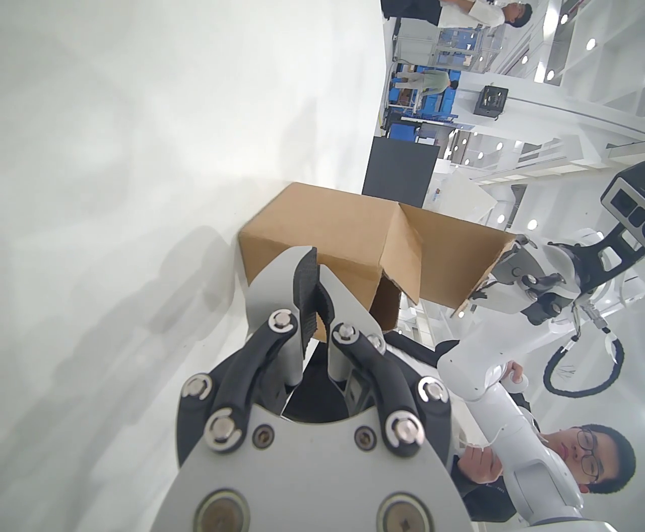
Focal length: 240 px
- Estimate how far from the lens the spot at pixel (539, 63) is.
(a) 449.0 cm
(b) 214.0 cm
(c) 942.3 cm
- a
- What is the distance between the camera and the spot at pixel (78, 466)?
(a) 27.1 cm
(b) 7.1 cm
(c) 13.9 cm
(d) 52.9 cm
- b
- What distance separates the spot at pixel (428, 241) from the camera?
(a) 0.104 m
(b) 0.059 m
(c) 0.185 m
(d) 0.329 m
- c
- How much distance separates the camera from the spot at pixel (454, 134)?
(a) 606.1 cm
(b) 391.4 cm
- a
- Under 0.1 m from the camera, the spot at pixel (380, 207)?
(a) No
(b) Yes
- a
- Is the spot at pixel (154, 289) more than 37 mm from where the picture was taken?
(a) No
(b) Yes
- b
